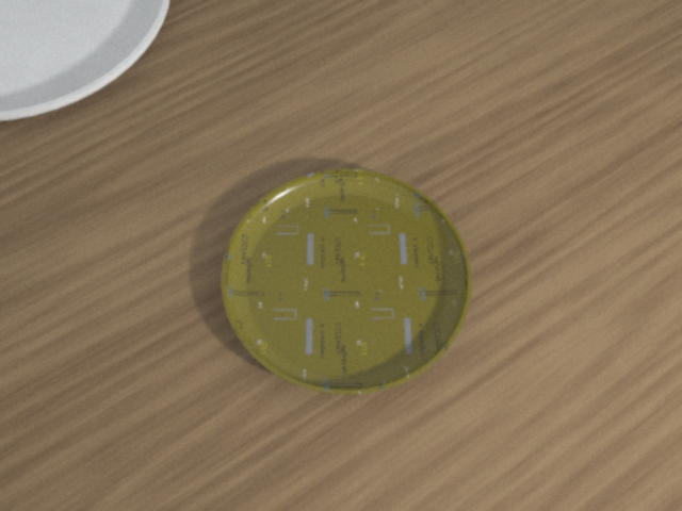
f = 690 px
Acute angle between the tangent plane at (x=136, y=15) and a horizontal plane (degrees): 0
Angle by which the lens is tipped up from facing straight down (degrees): 28
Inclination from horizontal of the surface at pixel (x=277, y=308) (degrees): 0
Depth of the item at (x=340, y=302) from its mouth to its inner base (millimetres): 8
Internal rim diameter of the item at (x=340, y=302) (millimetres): 129
